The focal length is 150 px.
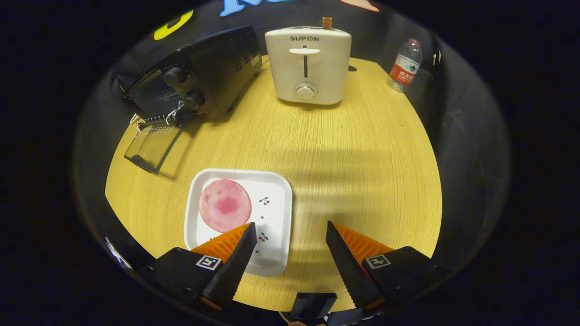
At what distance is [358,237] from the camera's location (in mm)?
101

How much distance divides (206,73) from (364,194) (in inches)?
12.53

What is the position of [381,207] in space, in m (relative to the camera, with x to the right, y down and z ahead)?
(0.121, 0.067, 0.169)

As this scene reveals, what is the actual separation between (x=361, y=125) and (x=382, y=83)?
0.262m

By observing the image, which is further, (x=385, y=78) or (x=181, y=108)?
(x=385, y=78)

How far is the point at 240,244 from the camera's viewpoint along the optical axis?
0.094 metres

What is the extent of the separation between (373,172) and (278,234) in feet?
0.541

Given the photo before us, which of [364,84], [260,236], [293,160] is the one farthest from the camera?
[364,84]

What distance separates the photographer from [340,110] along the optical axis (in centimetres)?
25.4

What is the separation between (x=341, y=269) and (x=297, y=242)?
8.5 cm

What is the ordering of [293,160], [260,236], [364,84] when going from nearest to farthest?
[260,236]
[293,160]
[364,84]

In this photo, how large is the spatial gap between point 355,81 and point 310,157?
1.008 feet

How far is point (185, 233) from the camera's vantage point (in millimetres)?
147

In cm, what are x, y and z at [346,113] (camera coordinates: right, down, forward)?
(9.9, -11.3, 25.0)

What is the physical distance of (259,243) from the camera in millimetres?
154

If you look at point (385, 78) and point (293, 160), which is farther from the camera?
point (385, 78)

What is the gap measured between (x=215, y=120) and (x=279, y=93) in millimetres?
149

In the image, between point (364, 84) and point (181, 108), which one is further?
point (364, 84)

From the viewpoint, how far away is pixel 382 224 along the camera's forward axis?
0.514ft

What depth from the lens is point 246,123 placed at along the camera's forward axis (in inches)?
9.96

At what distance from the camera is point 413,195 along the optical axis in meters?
0.171

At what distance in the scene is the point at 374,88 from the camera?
293 millimetres

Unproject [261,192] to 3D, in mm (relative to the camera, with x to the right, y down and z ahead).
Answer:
(-44, 41, 188)
